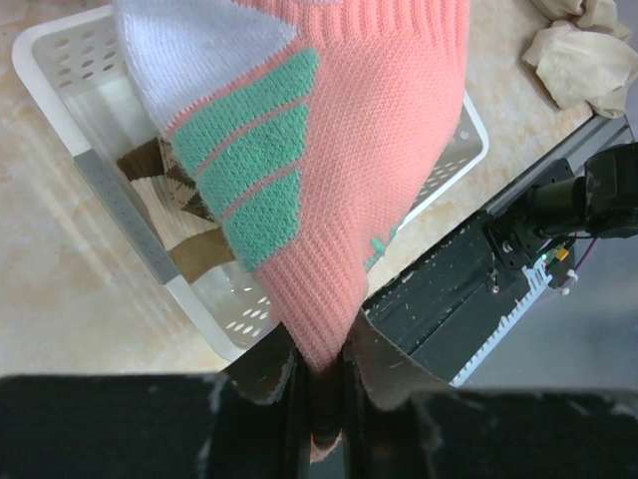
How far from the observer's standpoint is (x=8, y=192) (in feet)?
0.893

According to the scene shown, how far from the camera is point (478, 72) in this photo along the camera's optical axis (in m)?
0.518

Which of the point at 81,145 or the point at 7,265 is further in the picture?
the point at 7,265

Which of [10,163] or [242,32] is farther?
[10,163]

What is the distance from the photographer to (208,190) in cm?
12.2

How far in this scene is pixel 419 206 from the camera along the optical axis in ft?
1.097

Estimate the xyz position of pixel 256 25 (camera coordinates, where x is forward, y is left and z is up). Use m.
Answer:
(0.121, 0.018, 0.060)

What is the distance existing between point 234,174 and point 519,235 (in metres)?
0.458

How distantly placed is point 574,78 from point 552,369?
0.375m

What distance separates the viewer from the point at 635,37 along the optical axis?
0.625m

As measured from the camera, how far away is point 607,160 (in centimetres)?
42.1

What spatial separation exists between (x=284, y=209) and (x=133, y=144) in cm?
24.2

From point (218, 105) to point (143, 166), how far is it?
0.179 m

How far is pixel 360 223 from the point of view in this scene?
0.113m

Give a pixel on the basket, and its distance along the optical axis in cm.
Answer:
(44, 60), 23.2 cm

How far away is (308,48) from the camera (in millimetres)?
118

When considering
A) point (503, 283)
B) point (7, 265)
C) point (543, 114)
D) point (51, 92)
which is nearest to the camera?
point (51, 92)

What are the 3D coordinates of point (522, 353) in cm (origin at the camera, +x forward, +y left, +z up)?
(49.4, -23.7, -13.3)
